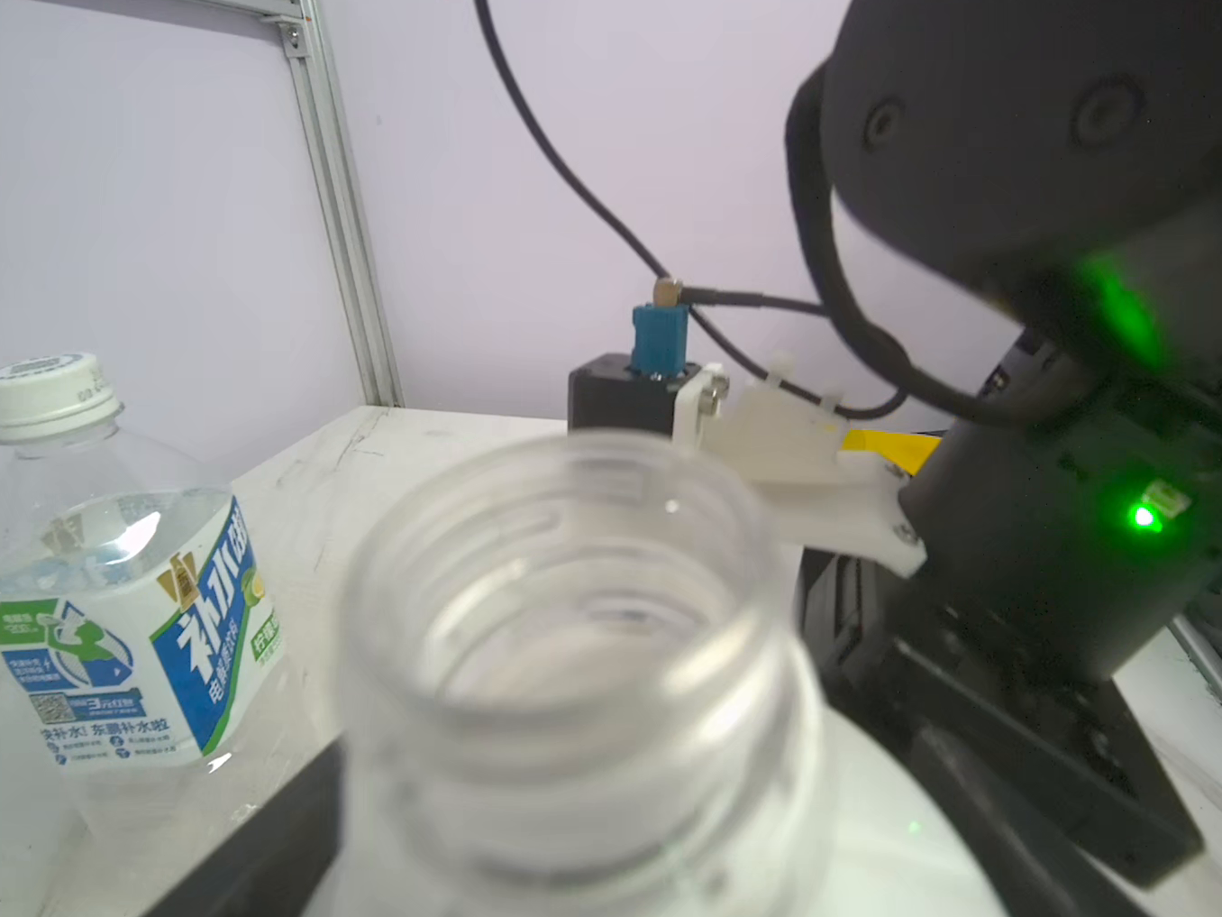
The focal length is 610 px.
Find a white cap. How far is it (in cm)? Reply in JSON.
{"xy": [43, 396], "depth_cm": 18.4}
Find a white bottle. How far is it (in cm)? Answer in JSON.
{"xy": [115, 599], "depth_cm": 18.9}
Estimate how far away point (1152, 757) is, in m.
0.122
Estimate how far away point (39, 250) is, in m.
0.427
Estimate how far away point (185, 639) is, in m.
0.205
